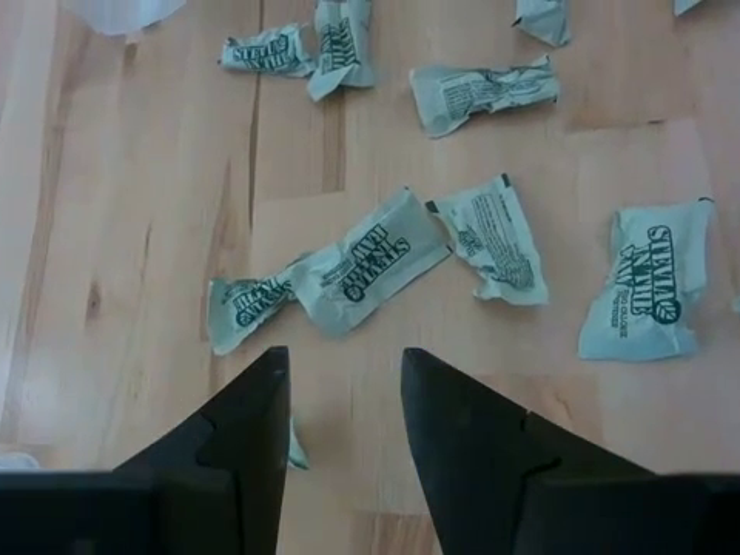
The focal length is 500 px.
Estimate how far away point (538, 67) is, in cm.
19.1
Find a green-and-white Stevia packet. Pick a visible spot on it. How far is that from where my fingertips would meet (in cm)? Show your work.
Where the fingertips would meet: at (348, 369), depth ≈ 11.0 cm
Green-and-white Stevia packet: at (634, 330), depth ≈ 16.1 cm
Ahead = object depth - fingertip depth = 16.1 - 11.0 = 5.1 cm
Right of the fingertips ≈ 9.8 cm
Down from the fingertips ≈ -0.3 cm
Distance = sqrt(ahead^2 + right^2 + down^2) = sqrt(5.1^2 + 9.8^2 + (-0.3)^2) = 11.1 cm
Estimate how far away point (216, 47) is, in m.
0.262
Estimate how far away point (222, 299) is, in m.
0.218
